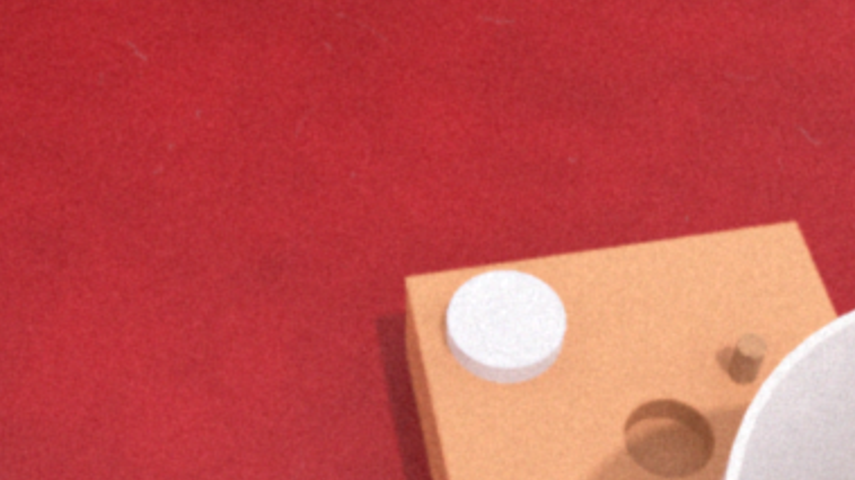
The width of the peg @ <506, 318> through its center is 1 in.
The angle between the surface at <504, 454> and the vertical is 90°.
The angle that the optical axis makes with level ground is 52°.
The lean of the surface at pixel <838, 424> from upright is 3°.
